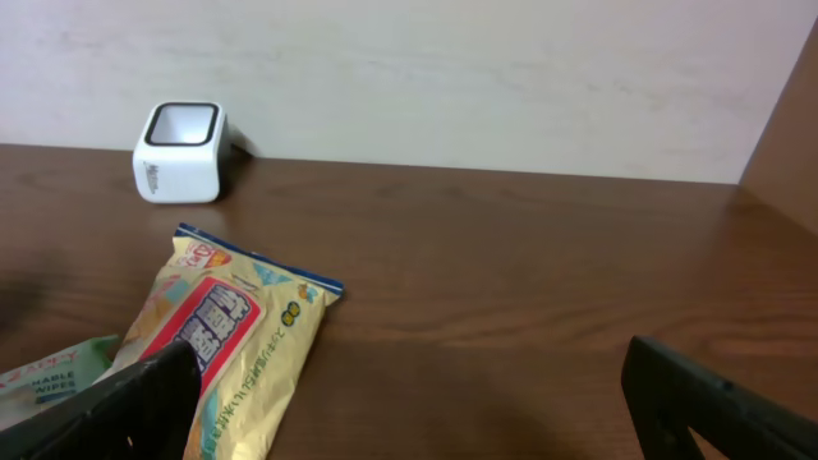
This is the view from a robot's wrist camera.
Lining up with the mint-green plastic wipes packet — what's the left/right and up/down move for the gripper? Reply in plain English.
Along its own axes, the gripper should go toward the mint-green plastic wipes packet by 20.6 cm left and 10.3 cm down.
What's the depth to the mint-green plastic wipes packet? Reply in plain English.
The picture puts the mint-green plastic wipes packet at a depth of 22.8 cm.
